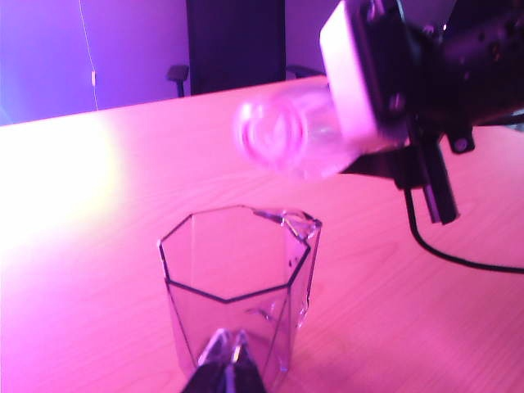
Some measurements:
The bottle, relative to the gripper: left side or right side?
Options: left | right
right

How far to go forward till I'm level with the bottle?
Options: 5 inches | 3 inches | 9 inches
5 inches

